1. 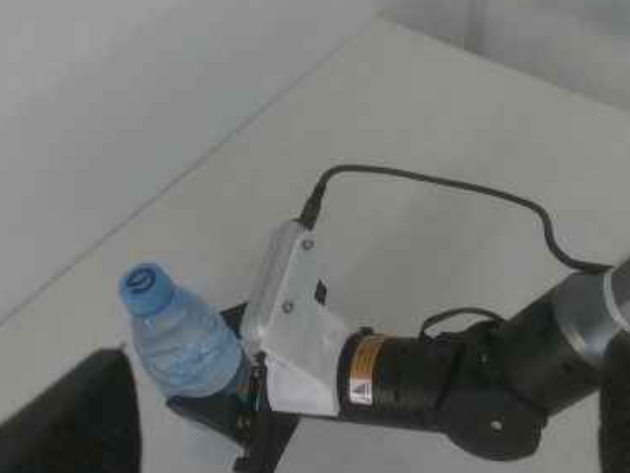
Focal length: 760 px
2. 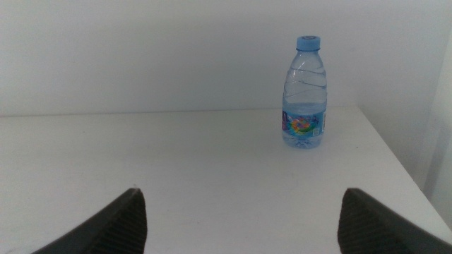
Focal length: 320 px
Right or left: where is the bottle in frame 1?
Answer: left
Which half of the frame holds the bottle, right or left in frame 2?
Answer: right
